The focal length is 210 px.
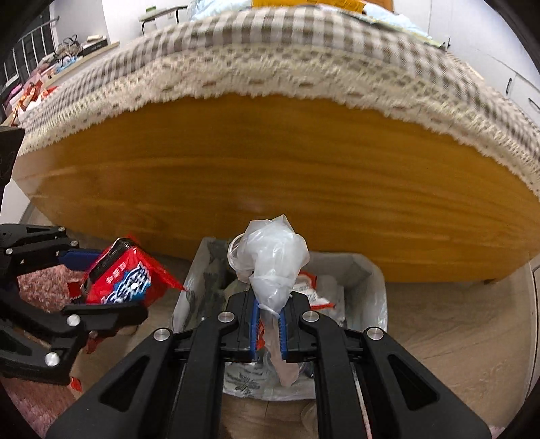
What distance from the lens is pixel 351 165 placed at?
151mm

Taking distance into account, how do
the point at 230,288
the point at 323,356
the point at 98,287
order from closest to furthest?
1. the point at 323,356
2. the point at 98,287
3. the point at 230,288

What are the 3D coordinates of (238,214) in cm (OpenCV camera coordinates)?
(-3.4, -1.1, 23.4)

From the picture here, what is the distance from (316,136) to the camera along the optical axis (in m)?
0.136

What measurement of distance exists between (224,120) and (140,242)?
1.222ft

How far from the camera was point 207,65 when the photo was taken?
0.336ft

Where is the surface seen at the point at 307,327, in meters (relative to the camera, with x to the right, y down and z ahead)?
(0.015, 0.040, 0.072)

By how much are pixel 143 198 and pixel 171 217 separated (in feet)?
0.160

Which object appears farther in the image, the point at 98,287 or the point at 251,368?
the point at 251,368

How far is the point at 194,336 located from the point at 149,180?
19.9cm

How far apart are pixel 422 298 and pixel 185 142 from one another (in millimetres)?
580

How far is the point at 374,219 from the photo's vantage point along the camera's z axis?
20.1cm

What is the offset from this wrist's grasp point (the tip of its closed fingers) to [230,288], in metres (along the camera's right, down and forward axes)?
(-0.068, 0.077, 0.223)

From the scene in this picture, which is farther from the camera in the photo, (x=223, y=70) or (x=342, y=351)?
(x=223, y=70)

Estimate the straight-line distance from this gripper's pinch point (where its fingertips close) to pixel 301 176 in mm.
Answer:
91

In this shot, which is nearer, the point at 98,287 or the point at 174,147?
the point at 98,287

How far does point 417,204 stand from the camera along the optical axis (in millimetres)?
169

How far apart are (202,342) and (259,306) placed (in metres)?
0.033

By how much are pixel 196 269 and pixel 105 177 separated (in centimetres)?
18.3

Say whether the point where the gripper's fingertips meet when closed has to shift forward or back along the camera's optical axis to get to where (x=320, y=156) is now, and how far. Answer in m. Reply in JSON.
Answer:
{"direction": "forward", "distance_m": 0.021}

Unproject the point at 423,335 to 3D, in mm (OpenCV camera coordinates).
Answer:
(378, 272, 348)

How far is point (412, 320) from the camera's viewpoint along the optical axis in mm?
372

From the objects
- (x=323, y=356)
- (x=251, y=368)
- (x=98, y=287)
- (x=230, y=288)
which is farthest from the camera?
(x=230, y=288)

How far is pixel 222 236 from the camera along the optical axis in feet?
0.936

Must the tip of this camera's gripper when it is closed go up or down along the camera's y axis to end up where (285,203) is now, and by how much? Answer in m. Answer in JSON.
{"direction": "up", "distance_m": 0.056}

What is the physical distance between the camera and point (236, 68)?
10.3 centimetres

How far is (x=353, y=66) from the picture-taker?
9.1 cm
